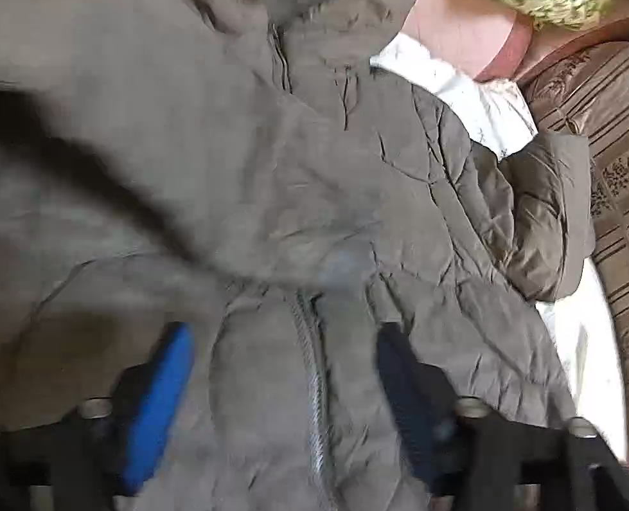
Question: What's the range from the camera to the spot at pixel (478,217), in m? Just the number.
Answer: 0.347

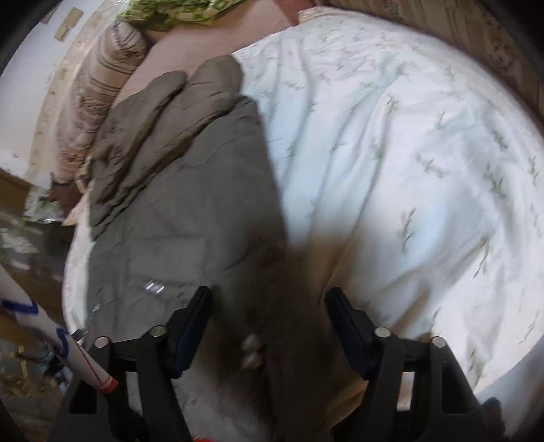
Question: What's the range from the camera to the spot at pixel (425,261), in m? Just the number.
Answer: 0.090

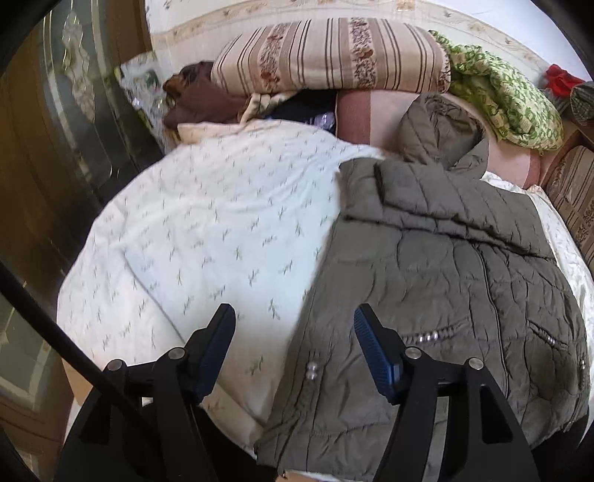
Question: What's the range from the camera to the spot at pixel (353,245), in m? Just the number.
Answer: 0.294

